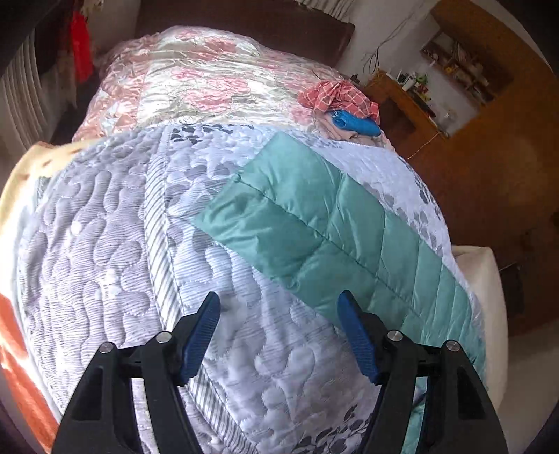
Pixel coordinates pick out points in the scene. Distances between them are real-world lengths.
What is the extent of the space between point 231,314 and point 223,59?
1.437 meters

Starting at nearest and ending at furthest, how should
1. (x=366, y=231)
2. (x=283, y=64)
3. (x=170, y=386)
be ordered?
1. (x=170, y=386)
2. (x=366, y=231)
3. (x=283, y=64)

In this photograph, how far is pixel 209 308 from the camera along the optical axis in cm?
10.1

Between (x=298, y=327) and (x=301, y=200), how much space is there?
95 mm

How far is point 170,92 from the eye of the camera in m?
0.731

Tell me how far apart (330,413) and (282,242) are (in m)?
0.157

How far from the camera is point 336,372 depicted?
14.2cm

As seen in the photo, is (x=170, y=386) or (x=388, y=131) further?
(x=388, y=131)

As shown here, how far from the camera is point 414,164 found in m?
1.921

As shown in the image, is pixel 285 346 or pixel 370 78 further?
pixel 370 78

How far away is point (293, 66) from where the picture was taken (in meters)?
1.251

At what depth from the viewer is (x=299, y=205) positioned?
163mm

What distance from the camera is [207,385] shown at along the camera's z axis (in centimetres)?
11.1

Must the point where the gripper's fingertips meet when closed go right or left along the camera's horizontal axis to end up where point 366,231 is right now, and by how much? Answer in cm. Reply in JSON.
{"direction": "right", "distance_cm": 7.4}

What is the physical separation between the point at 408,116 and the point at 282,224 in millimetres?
2602

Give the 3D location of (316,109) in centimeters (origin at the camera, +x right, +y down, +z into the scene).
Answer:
(19.5, -68.1, 98.1)

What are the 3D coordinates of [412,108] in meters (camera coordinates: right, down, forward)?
(1.499, -1.449, 1.726)

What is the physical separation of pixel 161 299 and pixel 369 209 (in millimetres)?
183

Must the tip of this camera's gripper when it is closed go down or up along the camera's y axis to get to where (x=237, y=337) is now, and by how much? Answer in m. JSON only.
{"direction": "down", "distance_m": 0.031}

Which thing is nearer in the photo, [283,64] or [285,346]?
[285,346]

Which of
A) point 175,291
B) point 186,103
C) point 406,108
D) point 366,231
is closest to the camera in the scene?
point 175,291

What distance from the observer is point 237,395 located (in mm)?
116

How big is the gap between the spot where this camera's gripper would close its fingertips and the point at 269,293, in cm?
1.4

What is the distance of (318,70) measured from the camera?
4.669ft

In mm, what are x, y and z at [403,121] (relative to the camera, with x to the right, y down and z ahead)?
(1431, -1339, 1894)

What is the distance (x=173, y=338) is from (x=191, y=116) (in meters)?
0.914

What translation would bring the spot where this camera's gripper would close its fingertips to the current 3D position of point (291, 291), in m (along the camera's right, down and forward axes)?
(0.009, 0.004, 0.016)
